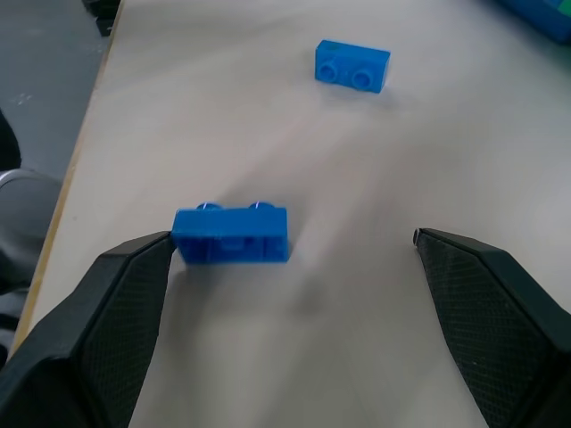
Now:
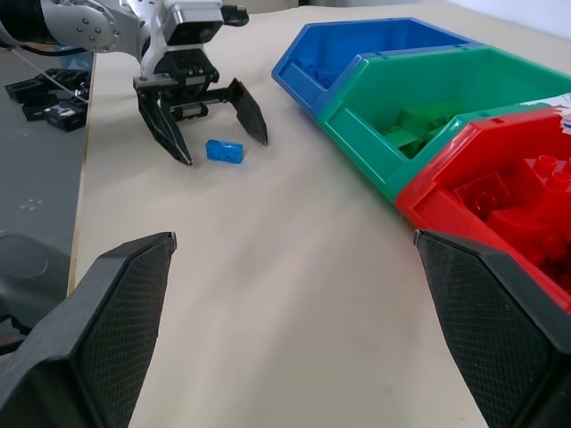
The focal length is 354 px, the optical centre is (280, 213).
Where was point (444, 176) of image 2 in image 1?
out of view
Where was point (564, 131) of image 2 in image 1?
out of view
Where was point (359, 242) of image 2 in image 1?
out of view
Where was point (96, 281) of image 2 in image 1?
on the gripper
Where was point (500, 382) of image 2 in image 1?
on the gripper
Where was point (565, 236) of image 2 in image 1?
out of view
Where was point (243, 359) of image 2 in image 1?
out of view
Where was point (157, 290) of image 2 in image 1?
on the gripper
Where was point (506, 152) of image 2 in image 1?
out of view
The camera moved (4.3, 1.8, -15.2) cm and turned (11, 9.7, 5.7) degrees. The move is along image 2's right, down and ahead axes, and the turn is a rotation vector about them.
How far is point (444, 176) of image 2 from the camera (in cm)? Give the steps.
In image 1: out of view, so can't triangulate
Estimated depth ≈ 20.7 cm
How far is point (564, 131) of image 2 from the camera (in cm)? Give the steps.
In image 1: out of view, so can't triangulate
Estimated depth ≈ 22.4 cm
